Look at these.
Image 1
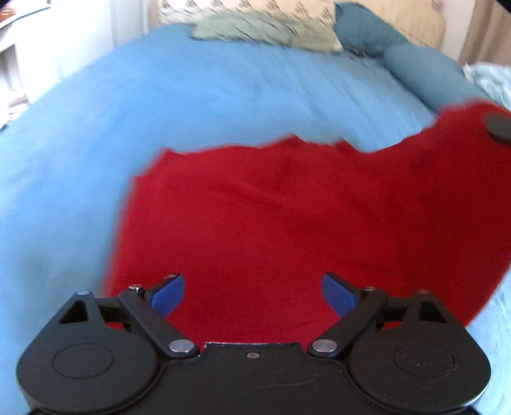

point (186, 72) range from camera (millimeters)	498
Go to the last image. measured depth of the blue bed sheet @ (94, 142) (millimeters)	287
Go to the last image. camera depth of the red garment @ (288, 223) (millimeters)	219
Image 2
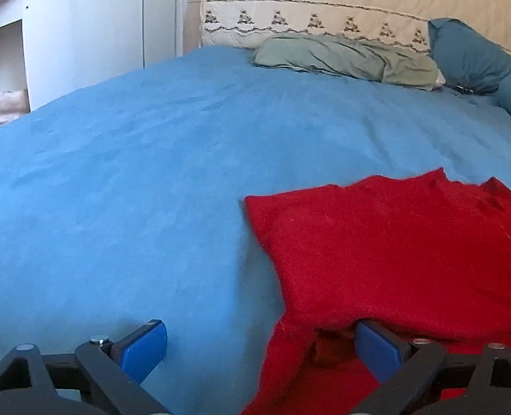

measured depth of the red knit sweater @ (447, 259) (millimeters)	195
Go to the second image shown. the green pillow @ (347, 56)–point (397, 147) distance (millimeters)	739
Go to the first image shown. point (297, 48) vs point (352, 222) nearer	point (352, 222)
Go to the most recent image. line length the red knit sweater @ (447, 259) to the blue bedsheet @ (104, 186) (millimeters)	268
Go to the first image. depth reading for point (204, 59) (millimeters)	586
